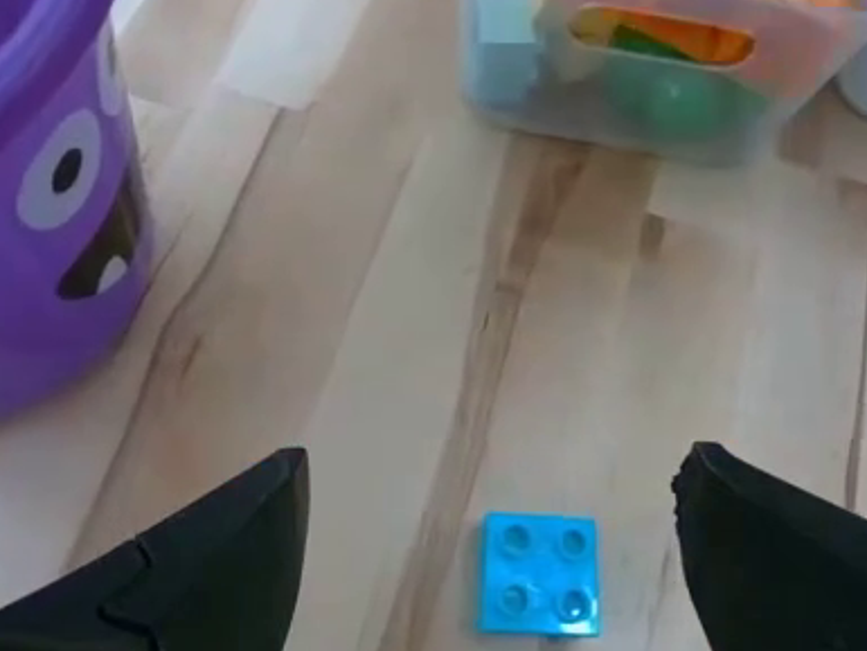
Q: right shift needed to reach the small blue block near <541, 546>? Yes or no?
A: Yes.
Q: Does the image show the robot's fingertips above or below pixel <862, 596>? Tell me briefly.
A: The robot's fingertips appear above pixel <862, 596> in the image.
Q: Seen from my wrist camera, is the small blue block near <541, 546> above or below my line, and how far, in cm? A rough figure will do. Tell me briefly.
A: 7 centimeters down.
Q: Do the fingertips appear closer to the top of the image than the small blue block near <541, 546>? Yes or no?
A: Yes.
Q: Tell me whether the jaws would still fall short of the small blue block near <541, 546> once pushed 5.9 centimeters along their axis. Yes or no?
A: Yes.
